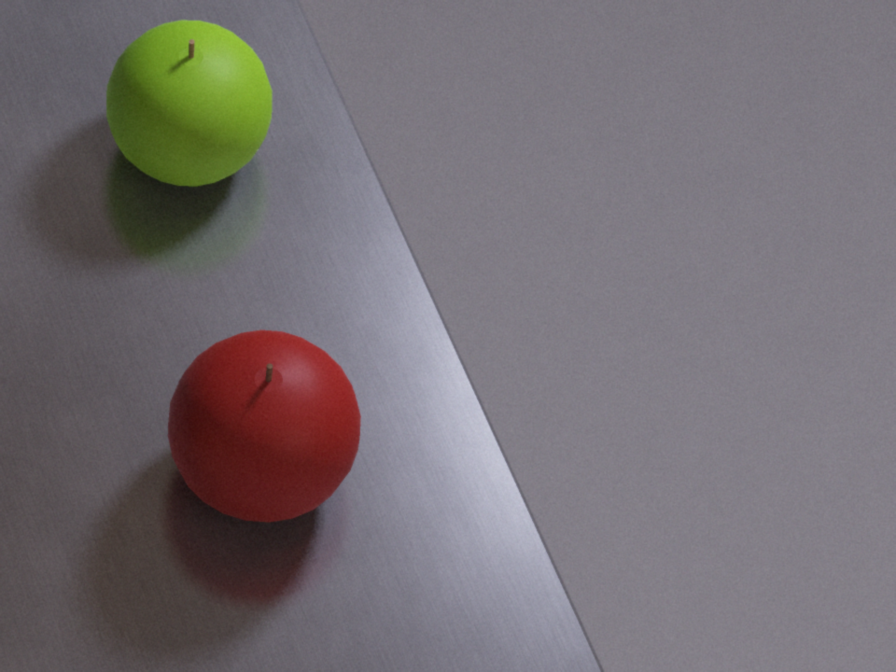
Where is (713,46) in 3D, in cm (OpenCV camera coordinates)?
(21.6, -23.5, 244.4)

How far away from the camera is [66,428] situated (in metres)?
1.27

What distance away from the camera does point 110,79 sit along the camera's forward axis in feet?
4.30

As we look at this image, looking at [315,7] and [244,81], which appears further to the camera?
[315,7]

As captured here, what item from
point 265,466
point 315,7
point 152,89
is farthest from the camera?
point 315,7

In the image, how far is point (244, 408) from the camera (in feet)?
3.93

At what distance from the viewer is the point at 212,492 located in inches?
47.75

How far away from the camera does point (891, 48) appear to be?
2461mm

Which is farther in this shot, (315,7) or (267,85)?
(315,7)

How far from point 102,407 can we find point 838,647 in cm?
100.0

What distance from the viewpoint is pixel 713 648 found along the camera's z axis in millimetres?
2148

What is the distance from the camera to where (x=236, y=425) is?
1.20m

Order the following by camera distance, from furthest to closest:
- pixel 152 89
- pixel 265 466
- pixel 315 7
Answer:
pixel 315 7
pixel 152 89
pixel 265 466

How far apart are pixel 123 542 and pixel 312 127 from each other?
9.04 inches

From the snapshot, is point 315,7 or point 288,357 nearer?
point 288,357

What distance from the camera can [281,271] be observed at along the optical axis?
1.32 metres

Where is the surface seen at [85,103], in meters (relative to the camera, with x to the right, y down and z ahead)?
(-0.164, -0.105, 1.359)

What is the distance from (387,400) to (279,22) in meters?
0.21

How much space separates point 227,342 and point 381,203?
0.15 m

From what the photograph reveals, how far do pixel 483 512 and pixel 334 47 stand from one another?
1.19 meters

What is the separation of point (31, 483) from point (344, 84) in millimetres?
1168

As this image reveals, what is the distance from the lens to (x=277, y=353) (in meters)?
1.21

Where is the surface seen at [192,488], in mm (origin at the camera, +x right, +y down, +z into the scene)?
(-104, 62, 1226)
